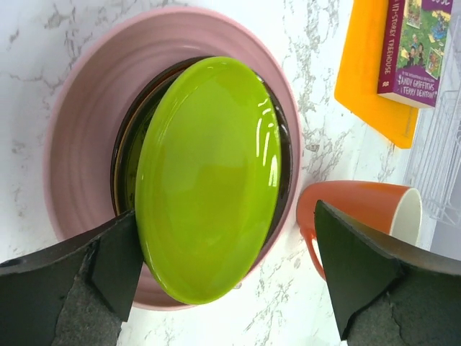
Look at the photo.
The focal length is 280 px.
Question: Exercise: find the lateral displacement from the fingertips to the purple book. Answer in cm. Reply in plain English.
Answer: Compared with the fingertips, the purple book sits off to the side by 26cm right.

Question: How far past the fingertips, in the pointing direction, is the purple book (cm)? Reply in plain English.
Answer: Moving straight along its axis, the tool tip reaches the level of the purple book after 33cm.

